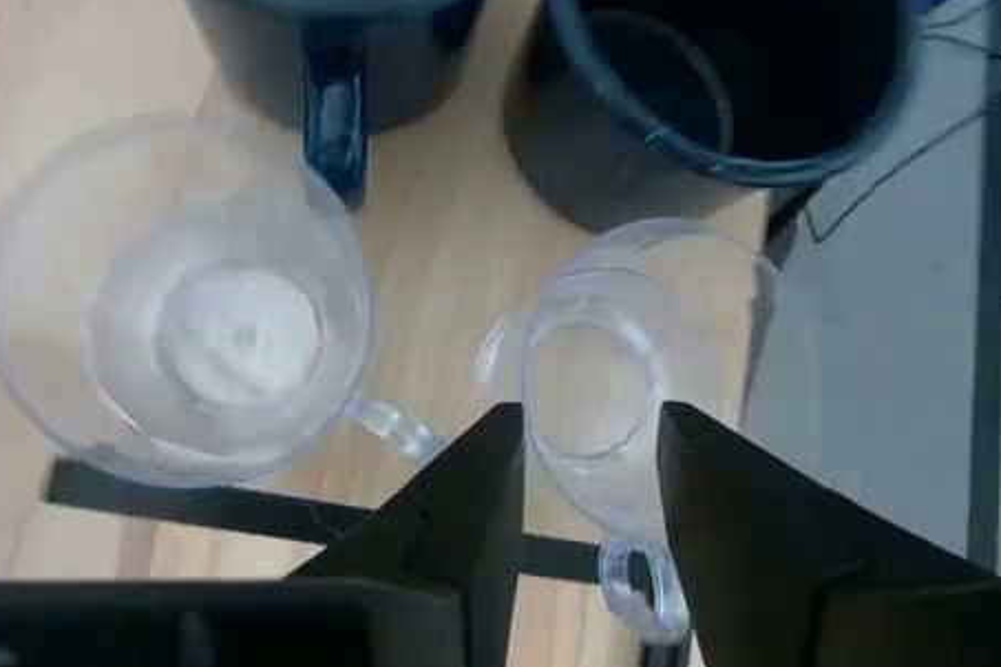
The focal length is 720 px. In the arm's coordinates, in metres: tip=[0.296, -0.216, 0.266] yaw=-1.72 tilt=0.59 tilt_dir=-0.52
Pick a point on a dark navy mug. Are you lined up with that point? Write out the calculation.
Dark navy mug: at (354, 80)
Going straight down, the gripper lands at: (431, 437)
Gap right in the picture ≈ -0.042 m
Gap up in the picture ≈ 0.081 m
Picture right, in the arm's axes = (cos(yaw), sin(yaw)) = (cos(-1.72), sin(-1.72)) = (-0.149, -0.989)
Picture up, in the arm's axes = (-sin(yaw), cos(yaw)) = (0.989, -0.149)
Move = gap right · picture right + gap up · picture up = -0.042 · (-0.149, -0.989) + 0.081 · (0.989, -0.149) = (0.086, 0.029) m
Goal = tip + move = (0.296, -0.216) + (0.086, 0.029) = (0.382, -0.187) m
Distance to move = √(0.086² + 0.029²) = 0.091 m
Lined up (within 0.02 m)? 0.091 ≥ 0.02, so no
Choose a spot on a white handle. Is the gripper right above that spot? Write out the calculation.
White handle: at (378, 416)
Going straight down, the gripper lands at: (431, 437)
Gap right in the picture ≈ -0.031 m
Gap up in the picture ≈ 0.005 m
Picture right, in the arm's axes = (cos(yaw), sin(yaw)) = (cos(-1.72), sin(-1.72)) = (-0.149, -0.989)
Picture up, in the arm's axes = (-sin(yaw), cos(yaw)) = (0.989, -0.149)
Move = gap right · picture right + gap up · picture up = -0.031 · (-0.149, -0.989) + 0.005 · (0.989, -0.149) = (0.010, 0.030) m
Goal = tip + move = (0.296, -0.216) + (0.010, 0.030) = (0.306, -0.186) m
Distance to move = √(0.010² + 0.030²) = 0.032 m
Lined up (within 0.02 m)? 0.032 ≥ 0.02, so no
